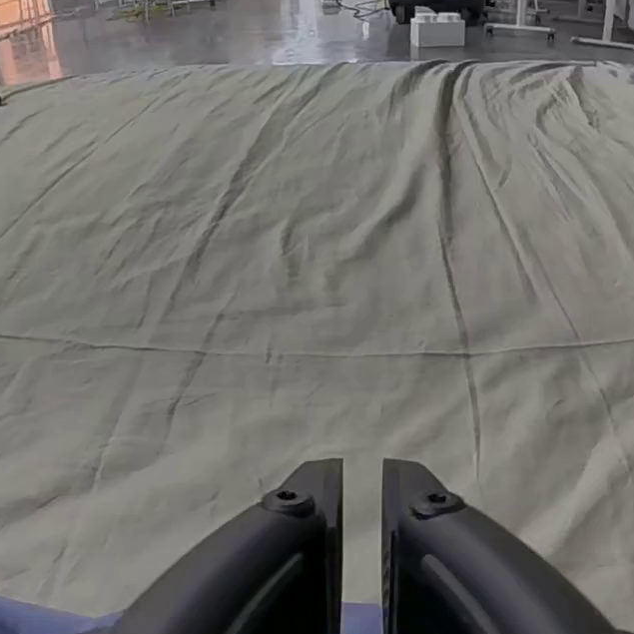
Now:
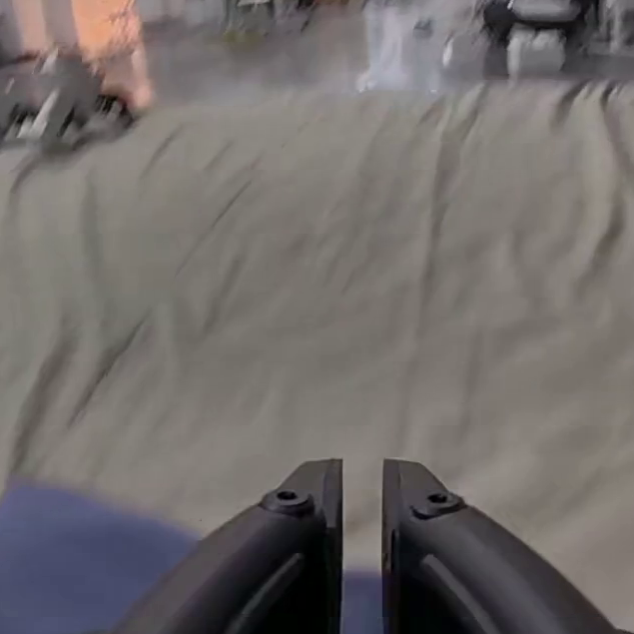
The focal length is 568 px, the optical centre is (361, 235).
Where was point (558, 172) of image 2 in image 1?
[372, 150]
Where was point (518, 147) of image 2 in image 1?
[343, 125]
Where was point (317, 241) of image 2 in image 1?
[109, 223]
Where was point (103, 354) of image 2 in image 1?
out of view
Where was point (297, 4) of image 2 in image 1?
out of view
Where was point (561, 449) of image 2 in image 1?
[261, 436]
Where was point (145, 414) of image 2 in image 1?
out of view
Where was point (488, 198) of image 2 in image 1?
[288, 177]
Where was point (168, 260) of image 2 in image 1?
out of view
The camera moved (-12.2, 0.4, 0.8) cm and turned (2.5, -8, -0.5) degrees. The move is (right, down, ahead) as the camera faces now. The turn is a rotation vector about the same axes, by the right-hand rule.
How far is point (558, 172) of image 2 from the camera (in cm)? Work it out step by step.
In image 1: (372, 150)
Lens distortion: too large to triangulate
Depth by eye ≈ 61.3 cm
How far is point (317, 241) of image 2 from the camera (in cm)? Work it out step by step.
In image 1: (109, 223)
Lens distortion: too large to triangulate
Depth by eye ≈ 50.9 cm
